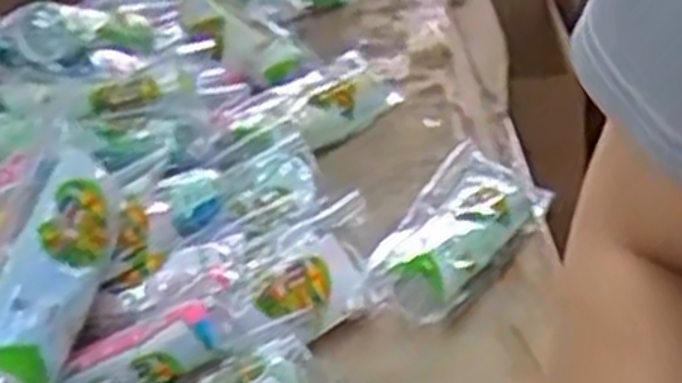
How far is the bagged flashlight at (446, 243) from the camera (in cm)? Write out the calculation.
Edge pixels: (510, 168), (397, 312)
True size ≈ 14.5 cm
Size in pixels = sqrt((510 - 397)^2 + (312 - 168)^2) = 183 px
Focal length ≈ 1040 px
Distance from the camera = focal length * true size / size in pixels = 1040 * 14.5 / 183 = 82.4 cm
